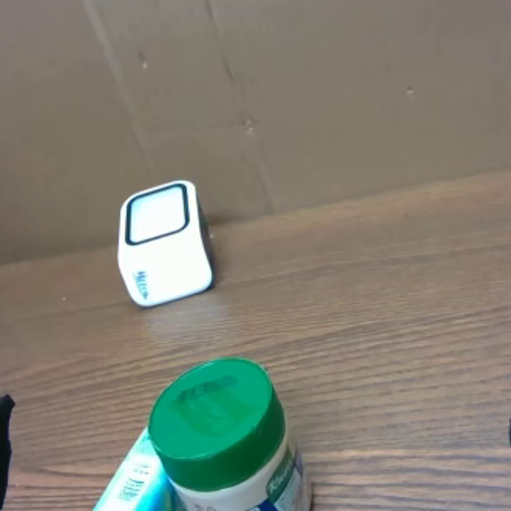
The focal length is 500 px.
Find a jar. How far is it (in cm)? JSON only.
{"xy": [221, 440], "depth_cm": 22.9}
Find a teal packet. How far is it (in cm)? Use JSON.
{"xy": [142, 477], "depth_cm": 26.6}
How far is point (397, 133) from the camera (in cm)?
58.8
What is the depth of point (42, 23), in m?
0.60
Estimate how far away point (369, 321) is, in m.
0.41
